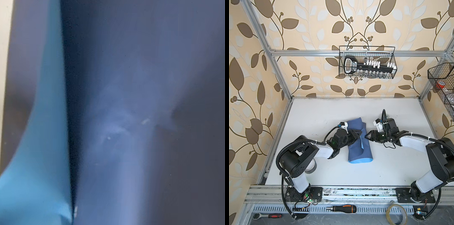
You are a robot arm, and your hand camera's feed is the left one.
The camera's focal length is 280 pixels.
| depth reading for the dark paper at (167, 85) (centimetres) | 8 |
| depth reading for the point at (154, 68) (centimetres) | 8 |
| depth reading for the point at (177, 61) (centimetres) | 8 |
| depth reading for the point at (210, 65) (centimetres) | 9 |
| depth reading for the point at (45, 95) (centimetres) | 9 |
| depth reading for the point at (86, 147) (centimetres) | 9 |
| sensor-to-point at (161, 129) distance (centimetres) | 8 |
